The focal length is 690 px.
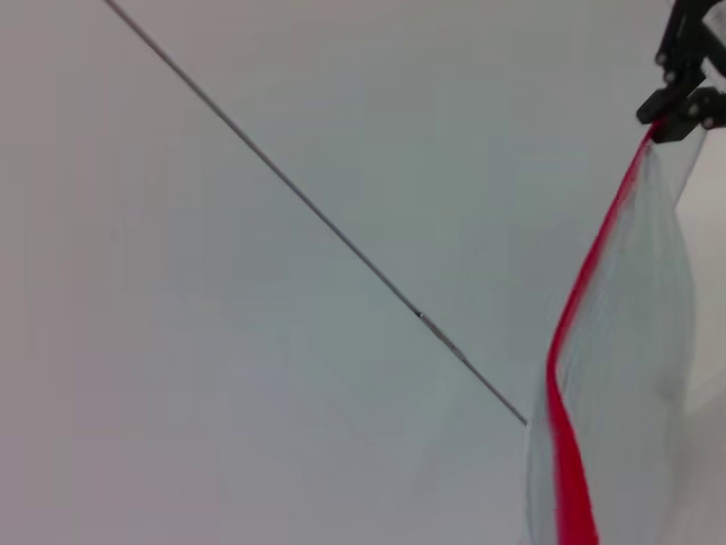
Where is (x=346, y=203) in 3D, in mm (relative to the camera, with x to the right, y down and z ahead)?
(-5, -42, 400)

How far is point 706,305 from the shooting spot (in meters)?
0.500

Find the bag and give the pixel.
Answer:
(635,376)

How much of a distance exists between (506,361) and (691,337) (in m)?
0.136

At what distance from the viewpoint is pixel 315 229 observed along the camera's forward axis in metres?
0.387

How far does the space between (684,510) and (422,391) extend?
16.7 centimetres

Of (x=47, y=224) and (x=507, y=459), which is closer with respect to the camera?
(x=47, y=224)

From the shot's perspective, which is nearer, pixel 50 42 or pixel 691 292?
pixel 50 42

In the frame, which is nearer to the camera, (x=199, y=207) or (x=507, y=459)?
(x=199, y=207)

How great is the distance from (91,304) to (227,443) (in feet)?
0.317

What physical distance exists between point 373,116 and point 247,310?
0.469 feet

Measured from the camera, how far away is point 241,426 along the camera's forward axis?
1.166ft

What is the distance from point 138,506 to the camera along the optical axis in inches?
12.78

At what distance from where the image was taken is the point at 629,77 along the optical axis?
1.879 ft

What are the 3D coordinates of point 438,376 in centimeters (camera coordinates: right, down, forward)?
(5.2, 6.3, 43.3)

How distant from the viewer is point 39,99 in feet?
1.020

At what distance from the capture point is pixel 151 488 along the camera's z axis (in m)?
0.328

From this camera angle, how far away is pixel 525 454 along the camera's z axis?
474 millimetres

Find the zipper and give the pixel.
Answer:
(556, 351)
